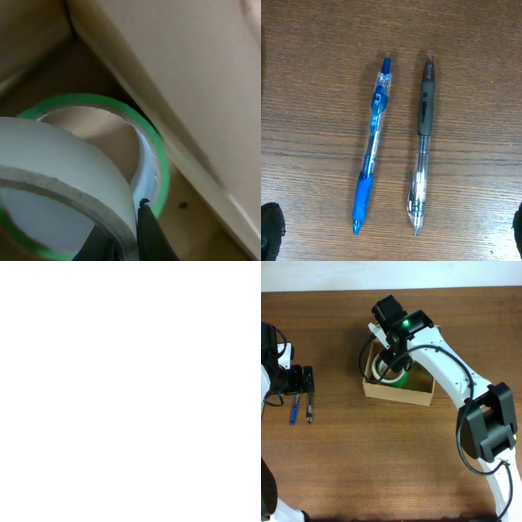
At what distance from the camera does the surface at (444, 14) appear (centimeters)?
17.1

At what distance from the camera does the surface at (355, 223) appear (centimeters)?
19.8

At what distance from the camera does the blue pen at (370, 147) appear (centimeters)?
18.3

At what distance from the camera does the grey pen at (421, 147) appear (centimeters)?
18.5

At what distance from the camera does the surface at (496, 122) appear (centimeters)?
18.7

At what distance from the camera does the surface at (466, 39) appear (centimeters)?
17.4

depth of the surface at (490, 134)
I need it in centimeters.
18.9

